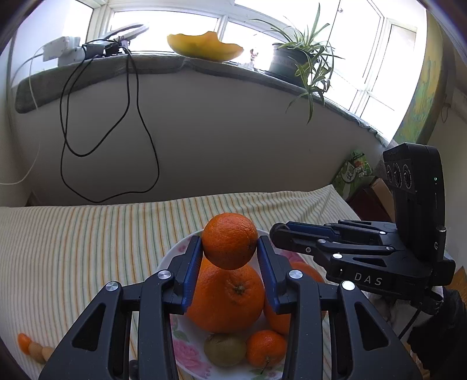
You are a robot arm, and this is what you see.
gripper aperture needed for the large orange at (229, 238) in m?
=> 0.033 m.
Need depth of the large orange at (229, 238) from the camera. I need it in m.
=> 0.097 m.
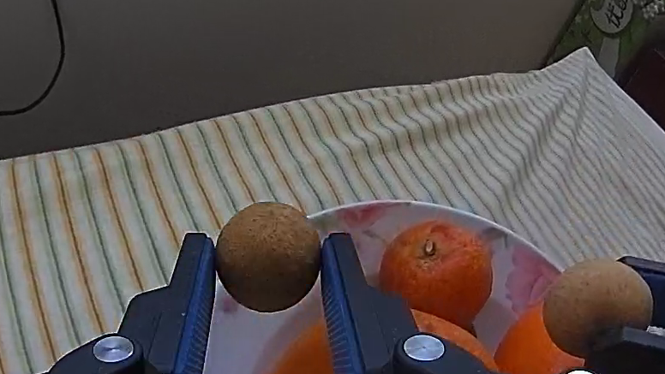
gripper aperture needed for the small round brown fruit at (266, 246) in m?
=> 0.023 m.
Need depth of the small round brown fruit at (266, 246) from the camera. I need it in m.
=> 0.113 m.
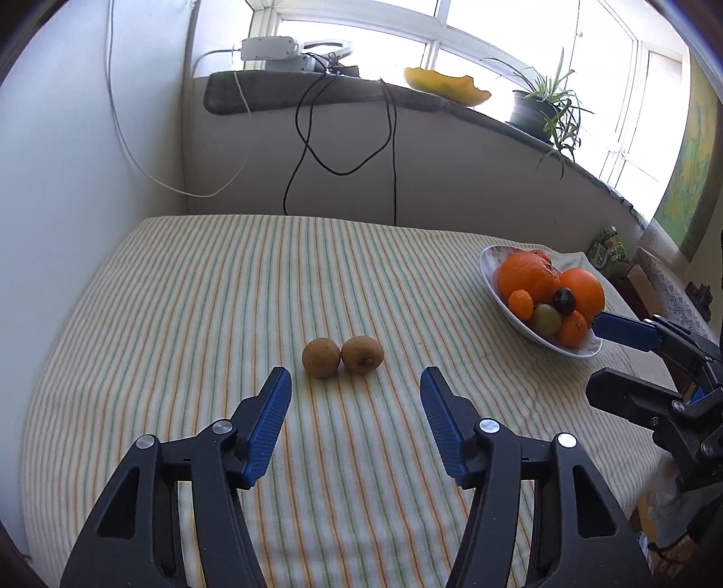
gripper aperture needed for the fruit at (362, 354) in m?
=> 0.027 m.
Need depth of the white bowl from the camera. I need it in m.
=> 0.293 m.
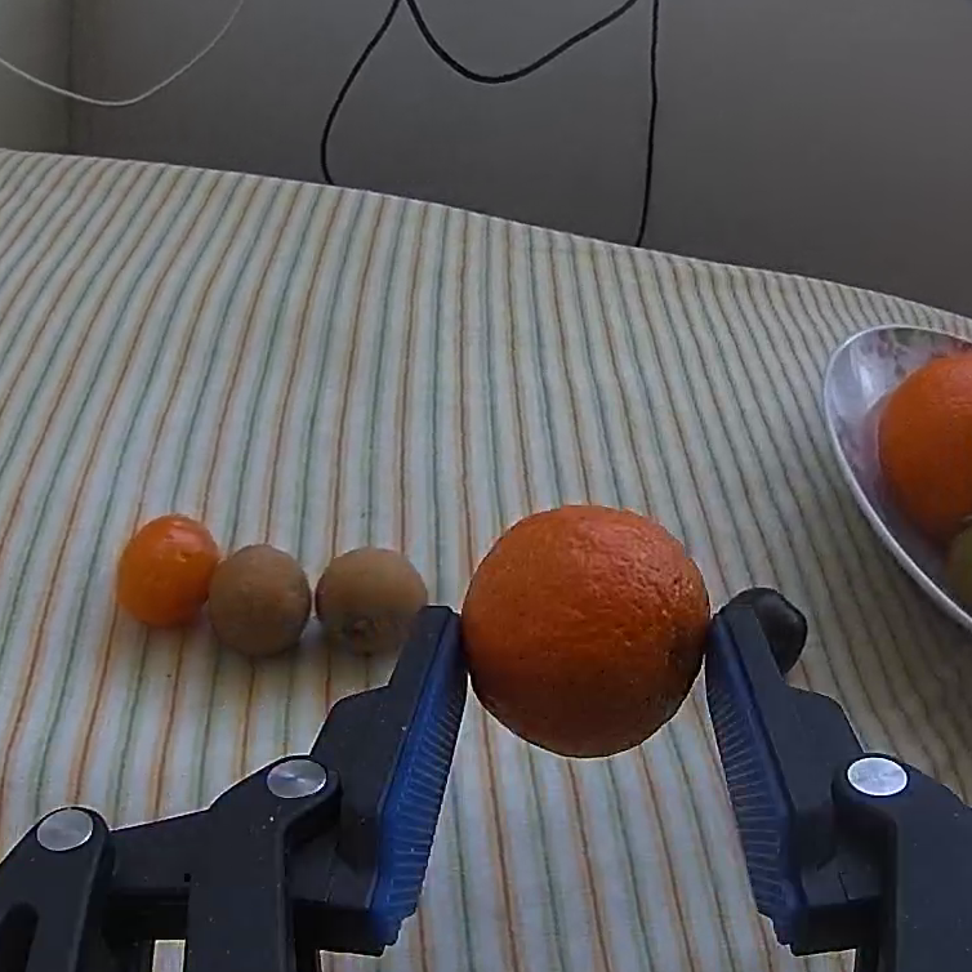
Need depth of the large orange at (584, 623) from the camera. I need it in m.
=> 0.098 m.
